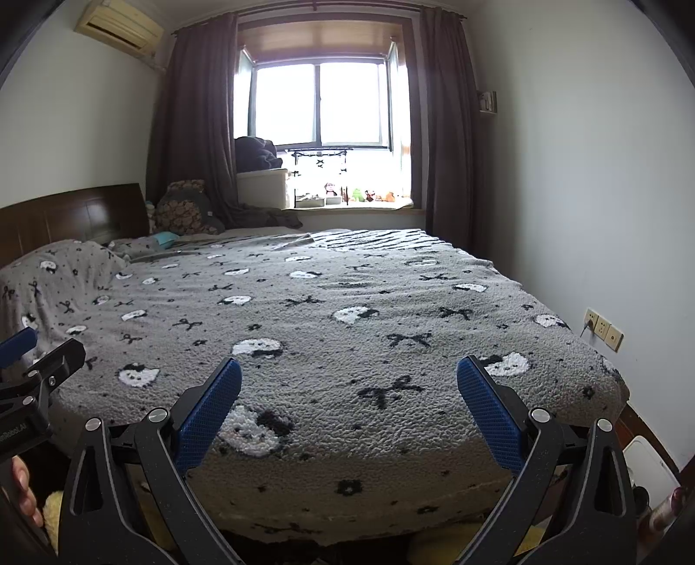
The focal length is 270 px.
depth reading for pixel (510, 136) ... 135 centimetres.
farther from camera (pixel (543, 284) vs pixel (368, 101)) ... Pixel (368, 101).
direct distance pixel (451, 468)–pixel (510, 136) ... 192 centimetres.
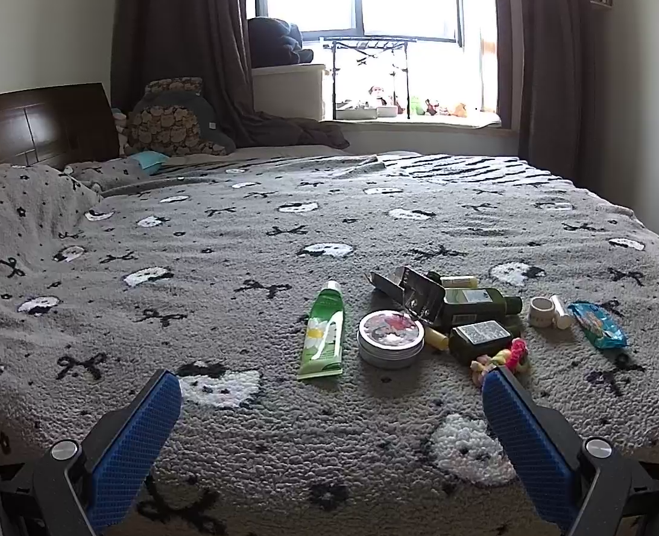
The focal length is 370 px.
depth reading for pixel (68, 392) ... 32 centimetres.
farther from camera (pixel (571, 17) vs pixel (340, 341)) ... Pixel (571, 17).
direct distance pixel (245, 328)–pixel (325, 459) ... 21 centimetres.
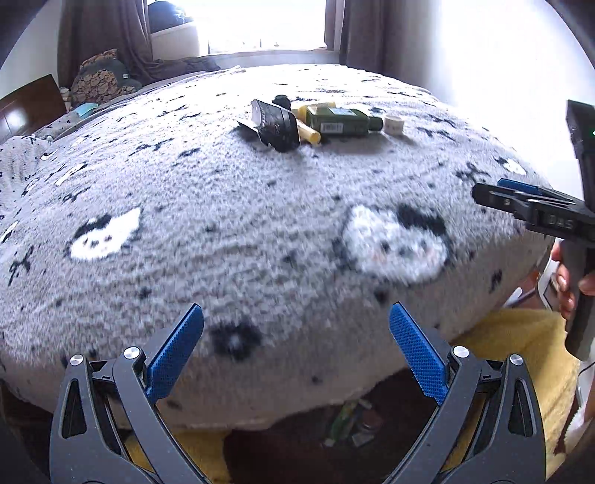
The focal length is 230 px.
depth reading for pixel (188, 271) ... 14 centimetres.
farther from camera (pixel (397, 184) vs pixel (411, 286)) ... Pixel (397, 184).
direct distance pixel (188, 271)–pixel (464, 82) ... 169 centimetres.
